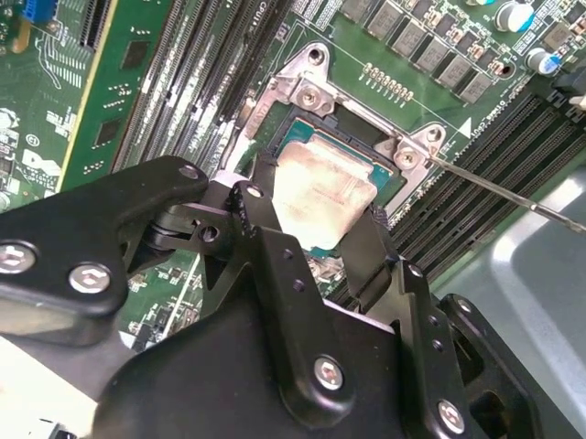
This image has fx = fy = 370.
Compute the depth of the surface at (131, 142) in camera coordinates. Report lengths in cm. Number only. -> 14.5
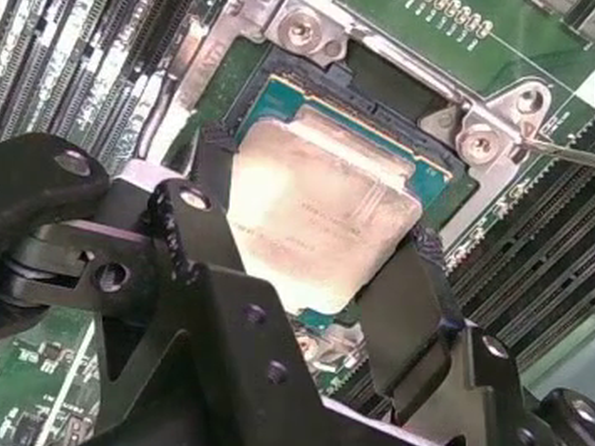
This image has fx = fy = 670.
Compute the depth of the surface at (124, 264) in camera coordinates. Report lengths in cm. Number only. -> 10.3
